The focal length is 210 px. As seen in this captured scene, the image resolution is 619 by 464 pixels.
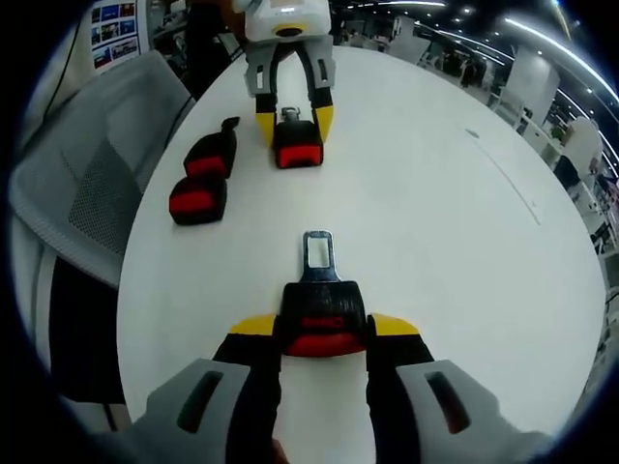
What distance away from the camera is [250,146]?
0.786 feet

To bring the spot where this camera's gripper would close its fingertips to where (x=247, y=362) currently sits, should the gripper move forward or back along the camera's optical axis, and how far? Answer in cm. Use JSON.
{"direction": "back", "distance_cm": 6.3}

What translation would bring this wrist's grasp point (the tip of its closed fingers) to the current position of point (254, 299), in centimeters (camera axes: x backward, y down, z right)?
(-1.3, -1.3, -4.7)

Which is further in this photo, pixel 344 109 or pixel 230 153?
pixel 344 109

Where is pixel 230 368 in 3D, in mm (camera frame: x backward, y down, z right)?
(-56, 48, -30)

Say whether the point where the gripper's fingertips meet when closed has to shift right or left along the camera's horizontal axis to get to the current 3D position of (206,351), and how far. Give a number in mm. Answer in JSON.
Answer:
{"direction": "left", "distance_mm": 80}

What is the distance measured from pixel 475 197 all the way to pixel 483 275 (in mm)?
128

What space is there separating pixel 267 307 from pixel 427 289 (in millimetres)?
130

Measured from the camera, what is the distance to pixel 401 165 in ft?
0.779

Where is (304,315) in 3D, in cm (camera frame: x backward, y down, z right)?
(-11.1, 4.8, -0.6)

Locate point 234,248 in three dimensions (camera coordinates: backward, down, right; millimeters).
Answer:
(-160, 14, -66)

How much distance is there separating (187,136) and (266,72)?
0.184 metres

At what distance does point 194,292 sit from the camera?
5.32 inches

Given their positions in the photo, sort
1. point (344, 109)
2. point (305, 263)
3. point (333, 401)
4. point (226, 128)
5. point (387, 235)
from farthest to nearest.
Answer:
1. point (344, 109)
2. point (226, 128)
3. point (387, 235)
4. point (305, 263)
5. point (333, 401)

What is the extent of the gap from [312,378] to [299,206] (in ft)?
0.474

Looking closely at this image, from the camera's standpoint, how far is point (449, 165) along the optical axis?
0.832 ft

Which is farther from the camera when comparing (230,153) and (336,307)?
(230,153)

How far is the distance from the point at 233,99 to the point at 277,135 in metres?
0.252

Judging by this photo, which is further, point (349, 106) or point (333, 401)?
point (349, 106)

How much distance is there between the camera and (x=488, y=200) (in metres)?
0.227

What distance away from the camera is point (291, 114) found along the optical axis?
0.265 meters

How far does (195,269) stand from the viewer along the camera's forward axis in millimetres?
146

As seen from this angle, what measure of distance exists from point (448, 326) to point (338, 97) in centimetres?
40.3

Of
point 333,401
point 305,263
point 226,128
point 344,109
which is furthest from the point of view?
point 344,109

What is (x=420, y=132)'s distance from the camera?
289mm

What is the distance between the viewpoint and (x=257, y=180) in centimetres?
20.6

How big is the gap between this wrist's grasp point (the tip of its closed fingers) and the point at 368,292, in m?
0.045
